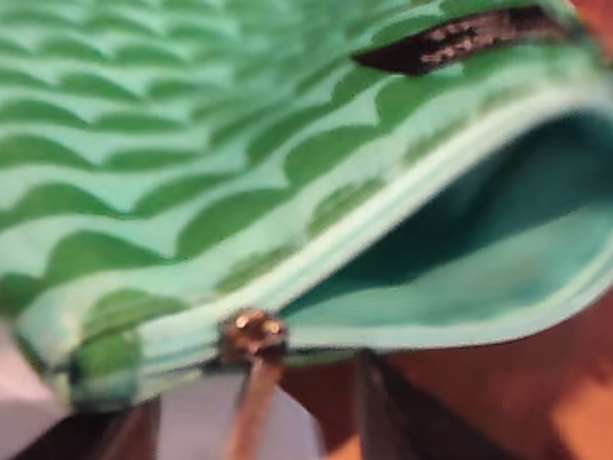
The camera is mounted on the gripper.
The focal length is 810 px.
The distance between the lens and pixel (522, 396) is 26 cm.
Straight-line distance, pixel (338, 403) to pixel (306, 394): 1 cm.
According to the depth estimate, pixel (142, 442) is 11 cm from the camera.
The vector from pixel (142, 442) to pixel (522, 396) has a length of 17 cm.
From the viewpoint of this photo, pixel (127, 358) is 9 cm away.
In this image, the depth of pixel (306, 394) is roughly 23 cm.
